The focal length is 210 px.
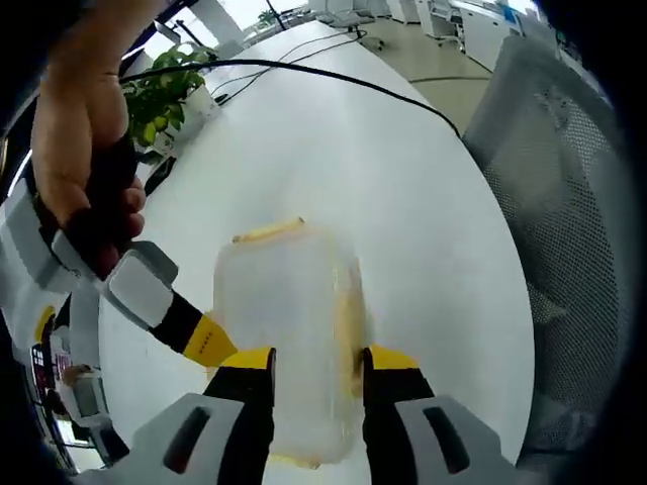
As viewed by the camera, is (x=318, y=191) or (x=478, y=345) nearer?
(x=478, y=345)

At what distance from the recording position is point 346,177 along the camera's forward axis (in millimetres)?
232

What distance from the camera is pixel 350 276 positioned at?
0.195 metres

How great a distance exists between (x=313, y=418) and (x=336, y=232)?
0.190 metres

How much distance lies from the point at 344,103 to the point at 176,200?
0.384 meters

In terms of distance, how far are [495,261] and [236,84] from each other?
848 mm

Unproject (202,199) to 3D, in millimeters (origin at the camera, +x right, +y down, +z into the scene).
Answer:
(-207, -90, 331)

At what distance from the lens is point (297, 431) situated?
0.522 feet

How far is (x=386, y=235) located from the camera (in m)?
0.195

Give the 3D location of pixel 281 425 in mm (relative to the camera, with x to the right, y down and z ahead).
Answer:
(-40, 185, 166)

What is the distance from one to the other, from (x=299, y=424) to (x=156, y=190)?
2.135 feet

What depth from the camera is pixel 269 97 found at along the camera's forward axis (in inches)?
15.17

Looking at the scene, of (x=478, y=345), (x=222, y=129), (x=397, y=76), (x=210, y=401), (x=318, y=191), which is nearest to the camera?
(x=210, y=401)

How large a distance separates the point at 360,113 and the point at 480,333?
31.0 centimetres

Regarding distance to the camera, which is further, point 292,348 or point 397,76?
point 397,76

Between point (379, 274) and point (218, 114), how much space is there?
1.969 ft

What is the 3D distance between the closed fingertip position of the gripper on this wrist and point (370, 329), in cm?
7.0

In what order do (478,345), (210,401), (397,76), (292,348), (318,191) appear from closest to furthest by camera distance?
(210,401) → (478,345) → (292,348) → (318,191) → (397,76)

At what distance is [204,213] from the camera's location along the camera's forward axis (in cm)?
31.3

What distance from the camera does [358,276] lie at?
19.2cm

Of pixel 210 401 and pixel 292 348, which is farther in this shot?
pixel 292 348

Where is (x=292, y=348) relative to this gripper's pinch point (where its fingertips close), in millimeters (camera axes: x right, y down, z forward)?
(-24, 44, 67)

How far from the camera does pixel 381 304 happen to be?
177mm

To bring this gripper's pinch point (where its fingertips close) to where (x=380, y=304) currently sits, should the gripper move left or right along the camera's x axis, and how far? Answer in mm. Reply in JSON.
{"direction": "right", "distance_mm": 55}

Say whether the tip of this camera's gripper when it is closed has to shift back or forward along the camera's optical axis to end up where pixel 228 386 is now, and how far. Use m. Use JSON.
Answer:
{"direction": "back", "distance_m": 0.063}

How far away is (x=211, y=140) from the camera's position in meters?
0.409

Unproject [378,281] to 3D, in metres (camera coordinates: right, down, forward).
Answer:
(0.052, 0.028, 0.184)
